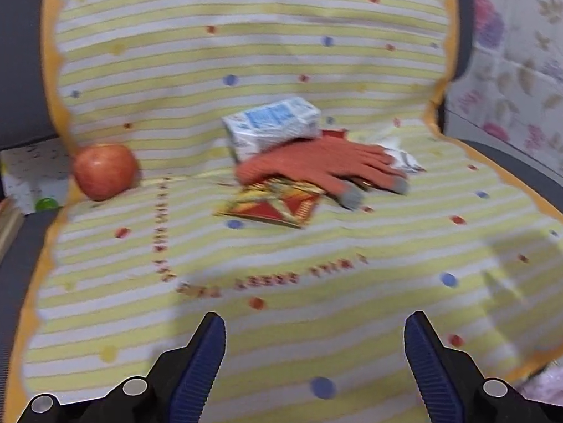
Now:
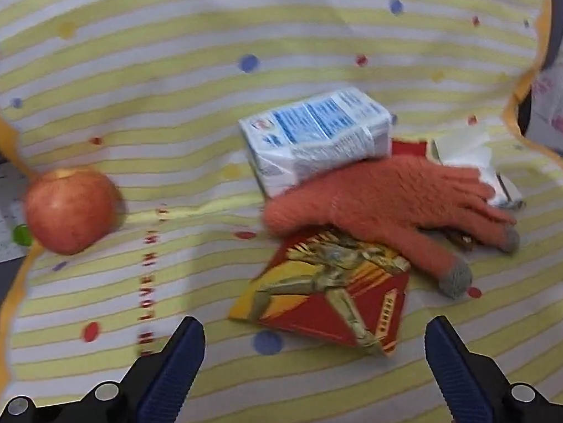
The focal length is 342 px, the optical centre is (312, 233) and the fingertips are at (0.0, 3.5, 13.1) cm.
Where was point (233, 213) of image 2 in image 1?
[217, 177]
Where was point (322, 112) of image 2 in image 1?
[276, 111]
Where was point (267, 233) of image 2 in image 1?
[238, 183]
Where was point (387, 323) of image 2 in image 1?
[303, 213]
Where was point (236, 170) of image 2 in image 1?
[219, 151]
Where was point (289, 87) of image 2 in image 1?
[256, 96]
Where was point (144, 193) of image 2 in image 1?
[157, 164]
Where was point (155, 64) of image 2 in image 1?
[173, 77]
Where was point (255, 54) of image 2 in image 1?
[235, 74]
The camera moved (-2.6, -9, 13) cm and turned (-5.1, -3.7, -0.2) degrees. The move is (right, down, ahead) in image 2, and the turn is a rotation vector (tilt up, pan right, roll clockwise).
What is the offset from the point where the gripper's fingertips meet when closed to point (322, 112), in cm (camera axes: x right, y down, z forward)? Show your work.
In image 1: (276, 111)
Lens distortion: too large to triangulate
Estimated depth ≈ 26.3 cm
Right of the camera ≈ 0.8 cm
Down from the camera ≈ -9.7 cm
From the fingertips = (right, down, depth) - fingertips = (0.8, -9.7, 26.3) - (0.0, 3.5, 13.1) = (0.8, -13.2, 13.2) cm
Would the fingertips close on that exact spot? no
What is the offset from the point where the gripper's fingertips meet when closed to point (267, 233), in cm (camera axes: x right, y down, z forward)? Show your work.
In image 1: (238, 183)
Lens distortion: small
Without the rotation = (238, 183) rotated by (5.1, 3.7, 0.2) degrees = (260, 152)
Disparity in y = 152 - 233 = -81 px
Pixels from centre = 152 - 233 = -81 px
Depth = (focal length * move down - pixels from centre * move ahead) / disparity = (342 * (-9) - (-81) * 13) / (-81) = (-3078 - (-1053)) / (-81) = -2025 / (-81) = 25.0 cm
Right of the camera = (x - centre x) * depth / focal length = (267 - 312) * 25.0 / 342 = -3.3 cm
Down from the camera = (y - centre y) * depth / focal length = (233 - 233) * 25.0 / 342 = 0.0 cm
From the fingertips = (right, down, depth) - fingertips = (-3.3, 0.0, 25.0) - (0.0, 3.5, 13.1) = (-3.3, -3.5, 11.9) cm
Would the fingertips close on that exact spot? no
